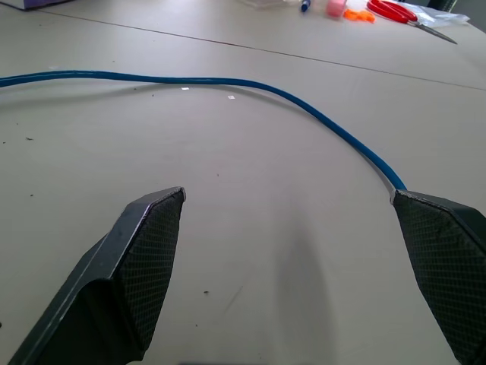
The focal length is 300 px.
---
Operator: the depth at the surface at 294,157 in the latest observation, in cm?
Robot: 18.4
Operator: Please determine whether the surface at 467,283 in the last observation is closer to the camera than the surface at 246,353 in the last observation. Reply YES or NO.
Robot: YES
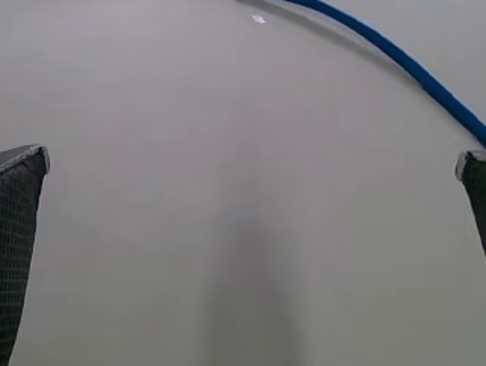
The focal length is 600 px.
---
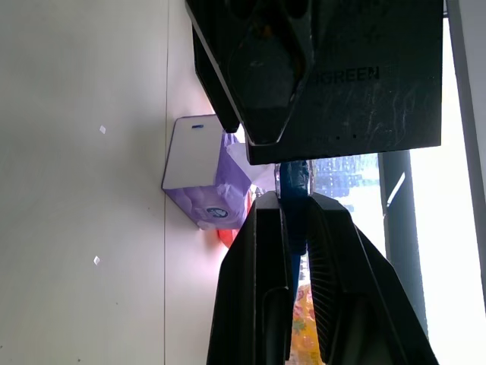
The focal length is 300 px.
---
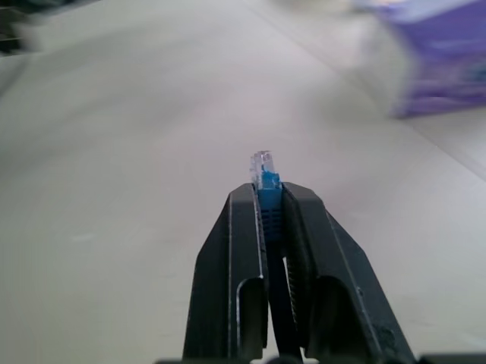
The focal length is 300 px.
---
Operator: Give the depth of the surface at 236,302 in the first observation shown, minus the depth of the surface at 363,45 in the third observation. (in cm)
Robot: 4.4
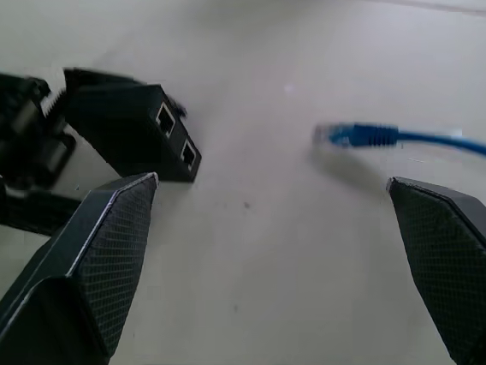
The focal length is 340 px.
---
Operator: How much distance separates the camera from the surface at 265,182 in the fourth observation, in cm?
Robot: 9.1
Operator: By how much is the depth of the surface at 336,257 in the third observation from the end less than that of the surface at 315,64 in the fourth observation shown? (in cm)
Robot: 27.2
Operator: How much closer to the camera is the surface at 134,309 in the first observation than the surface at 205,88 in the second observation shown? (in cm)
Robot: 12.2
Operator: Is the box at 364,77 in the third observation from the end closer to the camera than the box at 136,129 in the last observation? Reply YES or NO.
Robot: YES
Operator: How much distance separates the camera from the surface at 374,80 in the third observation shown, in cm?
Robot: 7.2
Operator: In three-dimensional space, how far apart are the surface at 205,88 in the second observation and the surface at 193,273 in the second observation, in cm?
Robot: 6.8
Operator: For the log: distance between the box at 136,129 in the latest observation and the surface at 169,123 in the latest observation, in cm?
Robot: 1.5
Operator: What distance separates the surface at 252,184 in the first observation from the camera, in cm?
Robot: 15.9
